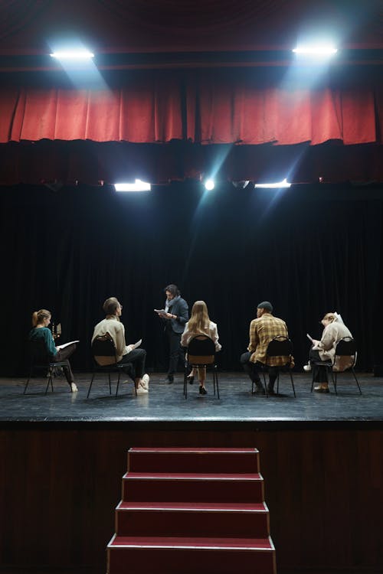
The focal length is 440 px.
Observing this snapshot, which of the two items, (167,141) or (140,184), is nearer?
(167,141)

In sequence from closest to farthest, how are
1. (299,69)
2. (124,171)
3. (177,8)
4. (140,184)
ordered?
(177,8) < (299,69) < (124,171) < (140,184)

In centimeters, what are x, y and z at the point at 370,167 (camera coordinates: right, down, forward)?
(197, -132, 487)

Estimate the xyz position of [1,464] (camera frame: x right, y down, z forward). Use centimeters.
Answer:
(-154, 143, 357)

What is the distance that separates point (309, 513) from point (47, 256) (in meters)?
7.12

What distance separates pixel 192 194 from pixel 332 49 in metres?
5.23

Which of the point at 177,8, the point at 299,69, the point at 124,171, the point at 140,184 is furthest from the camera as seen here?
the point at 140,184

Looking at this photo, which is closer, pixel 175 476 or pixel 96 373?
pixel 175 476

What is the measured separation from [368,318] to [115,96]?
6.63 metres

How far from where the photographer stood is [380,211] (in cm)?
858

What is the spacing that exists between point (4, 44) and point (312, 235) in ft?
22.2

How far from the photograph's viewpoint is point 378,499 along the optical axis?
3.43 m

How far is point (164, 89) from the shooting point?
4.00m

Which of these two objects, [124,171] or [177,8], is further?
[124,171]

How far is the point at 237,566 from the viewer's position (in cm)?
279

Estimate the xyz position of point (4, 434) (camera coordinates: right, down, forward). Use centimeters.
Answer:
(-153, 120, 361)

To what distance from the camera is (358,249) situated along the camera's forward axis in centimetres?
877

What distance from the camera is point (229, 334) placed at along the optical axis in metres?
8.80

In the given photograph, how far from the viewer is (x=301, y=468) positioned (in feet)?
11.5

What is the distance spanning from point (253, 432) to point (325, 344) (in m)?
2.38

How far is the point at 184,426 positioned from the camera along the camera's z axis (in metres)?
3.62

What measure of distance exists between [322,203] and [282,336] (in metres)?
4.44

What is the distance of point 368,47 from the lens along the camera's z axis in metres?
3.54
